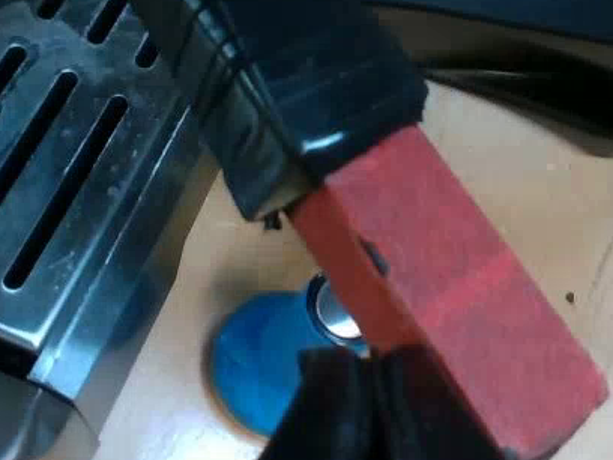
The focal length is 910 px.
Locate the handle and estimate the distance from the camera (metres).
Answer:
(287,42), 0.142 metres

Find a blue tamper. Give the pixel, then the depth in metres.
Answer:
[256,364], 0.292 metres

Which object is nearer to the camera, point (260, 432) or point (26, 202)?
point (26, 202)

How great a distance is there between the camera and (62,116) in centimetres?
26.7

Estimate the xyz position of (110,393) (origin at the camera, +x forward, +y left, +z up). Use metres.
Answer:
(0.270, 0.057, -0.047)

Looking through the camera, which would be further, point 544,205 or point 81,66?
point 544,205

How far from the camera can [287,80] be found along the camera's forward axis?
0.140 m

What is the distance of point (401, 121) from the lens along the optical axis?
5.67 inches

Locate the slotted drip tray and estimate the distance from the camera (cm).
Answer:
(14,163), 25.7 cm

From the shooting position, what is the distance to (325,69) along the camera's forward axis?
14.2cm

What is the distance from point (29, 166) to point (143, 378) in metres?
0.083

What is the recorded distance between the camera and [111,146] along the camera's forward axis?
26.8 centimetres

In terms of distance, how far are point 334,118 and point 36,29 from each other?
16.6 centimetres

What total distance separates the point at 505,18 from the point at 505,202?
0.209 metres

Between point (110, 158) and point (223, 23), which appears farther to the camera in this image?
point (110, 158)

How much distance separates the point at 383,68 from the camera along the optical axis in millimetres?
145

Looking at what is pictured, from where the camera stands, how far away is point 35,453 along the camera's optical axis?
233 mm

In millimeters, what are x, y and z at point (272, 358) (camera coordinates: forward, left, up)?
(285, 11, -40)

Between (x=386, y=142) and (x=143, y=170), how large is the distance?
139 mm

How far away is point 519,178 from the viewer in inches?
14.97
